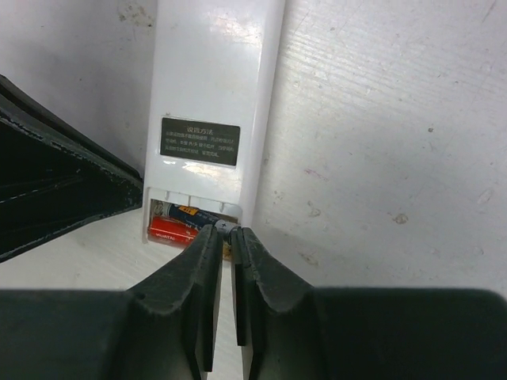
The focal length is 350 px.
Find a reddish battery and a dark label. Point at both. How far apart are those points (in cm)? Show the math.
Reddish battery: at (169, 231), depth ≈ 16.9 cm
Dark label: at (194, 140), depth ≈ 15.2 cm
Difference across the image ≈ 4.5 cm
Depth difference = 16.9 − 15.2 = 1.7 cm
Distance = √(difference across the image² + depth difference²) = √(4.5² + 1.7²) = 4.8 cm
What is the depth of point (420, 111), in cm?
13.9
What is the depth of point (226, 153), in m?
0.149
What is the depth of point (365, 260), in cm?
15.7
